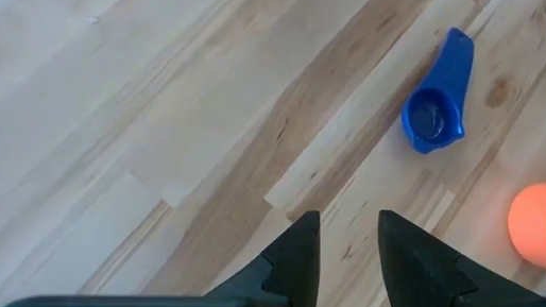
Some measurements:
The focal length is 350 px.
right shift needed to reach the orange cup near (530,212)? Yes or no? Yes
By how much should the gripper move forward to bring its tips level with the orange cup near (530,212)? 168 mm or so.
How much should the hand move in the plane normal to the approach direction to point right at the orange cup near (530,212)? Move 169 mm to the right and 82 mm down.
